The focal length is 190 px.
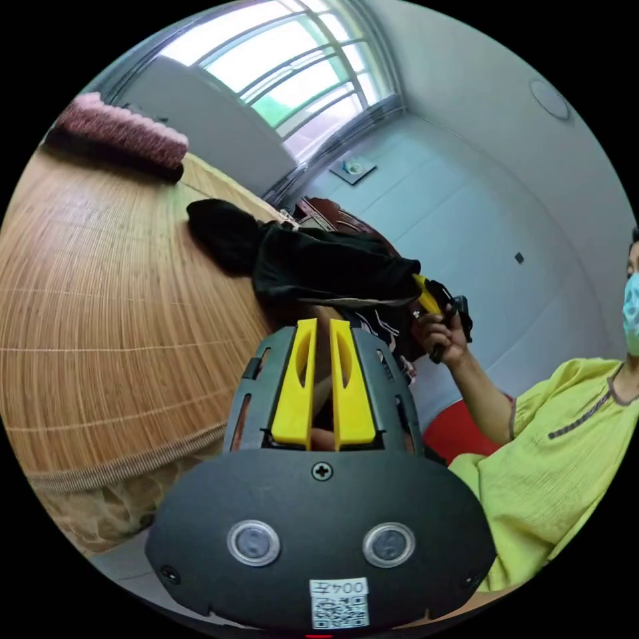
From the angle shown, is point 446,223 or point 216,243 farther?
point 446,223

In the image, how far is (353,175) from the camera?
206.2 centimetres

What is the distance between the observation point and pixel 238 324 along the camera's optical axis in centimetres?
29.2

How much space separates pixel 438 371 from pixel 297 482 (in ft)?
6.771

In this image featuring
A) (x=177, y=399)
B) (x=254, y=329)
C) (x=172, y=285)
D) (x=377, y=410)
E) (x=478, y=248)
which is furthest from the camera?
(x=478, y=248)

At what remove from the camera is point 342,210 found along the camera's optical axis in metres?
2.117

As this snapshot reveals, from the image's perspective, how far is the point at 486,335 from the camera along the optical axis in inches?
57.24

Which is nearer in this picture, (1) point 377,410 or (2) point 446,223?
(1) point 377,410

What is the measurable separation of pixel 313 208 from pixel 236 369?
2436mm

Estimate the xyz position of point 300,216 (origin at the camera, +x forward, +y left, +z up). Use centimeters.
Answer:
(221.7, 27.4, 141.7)

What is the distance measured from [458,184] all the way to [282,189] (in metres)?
2.318

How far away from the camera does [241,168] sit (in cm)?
165.9

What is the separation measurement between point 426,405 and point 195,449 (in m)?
2.125

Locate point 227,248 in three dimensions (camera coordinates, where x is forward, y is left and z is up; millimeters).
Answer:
(361, 204, 167)

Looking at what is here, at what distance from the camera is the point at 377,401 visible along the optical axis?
0.240ft

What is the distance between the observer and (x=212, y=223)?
1.135 ft

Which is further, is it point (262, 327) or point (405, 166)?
point (405, 166)

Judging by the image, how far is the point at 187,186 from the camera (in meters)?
0.480

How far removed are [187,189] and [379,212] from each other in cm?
208.2

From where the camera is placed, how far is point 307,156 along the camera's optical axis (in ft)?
6.638

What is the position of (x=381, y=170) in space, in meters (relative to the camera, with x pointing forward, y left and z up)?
(1.906, -0.787, 2.046)

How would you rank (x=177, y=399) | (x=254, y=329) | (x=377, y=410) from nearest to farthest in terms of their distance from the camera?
1. (x=377, y=410)
2. (x=177, y=399)
3. (x=254, y=329)

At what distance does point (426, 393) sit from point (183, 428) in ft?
6.875
